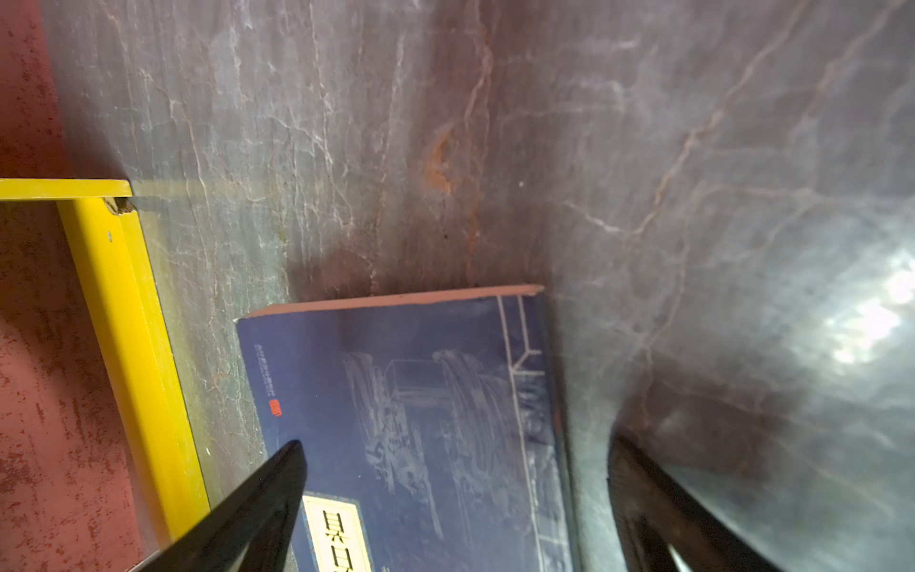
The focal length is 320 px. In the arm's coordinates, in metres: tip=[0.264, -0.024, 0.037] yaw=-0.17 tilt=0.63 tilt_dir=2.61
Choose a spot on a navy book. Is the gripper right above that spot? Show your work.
Navy book: at (408, 386)
Spot straight below the gripper: (462, 443)
Gap right in the image ≈ -0.020 m
Gap up in the image ≈ 0.014 m
Image right, in the arm's axes = (cos(yaw), sin(yaw)) = (cos(-0.17), sin(-0.17)) = (0.986, -0.169)
Image up, in the arm's axes = (-sin(yaw), cos(yaw)) = (0.169, 0.986)
Move = gap right · image right + gap up · image up = -0.020 · (0.986, -0.169) + 0.014 · (0.169, 0.986) = (-0.017, 0.017) m
New position = tip + move = (0.264, -0.024) + (-0.017, 0.017) = (0.247, -0.007) m
Length of the move = √((-0.017)² + 0.017²) = 0.024 m
Lined up (within 0.02 m)? 0.024 ≥ 0.02, so no
